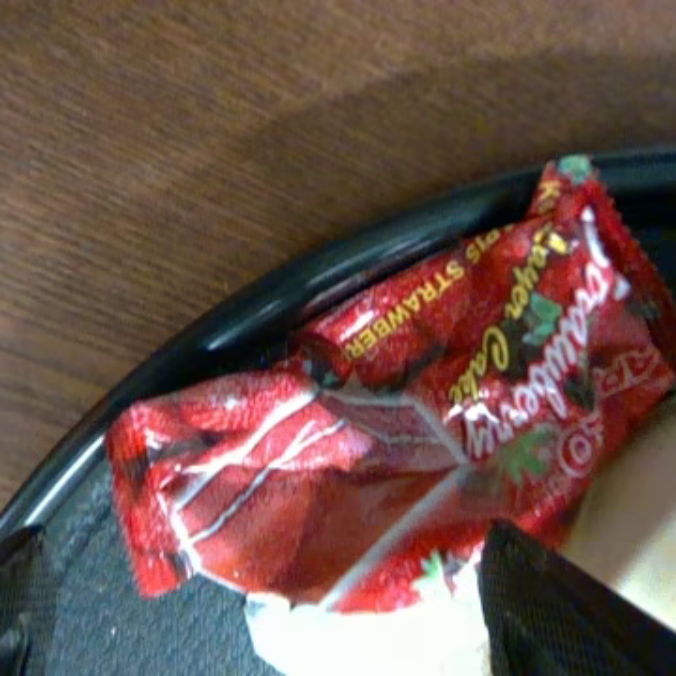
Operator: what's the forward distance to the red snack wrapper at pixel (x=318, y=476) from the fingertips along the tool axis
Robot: 2.4 centimetres ahead.
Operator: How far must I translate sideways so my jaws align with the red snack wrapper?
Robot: My estimate is 1.0 centimetres right.
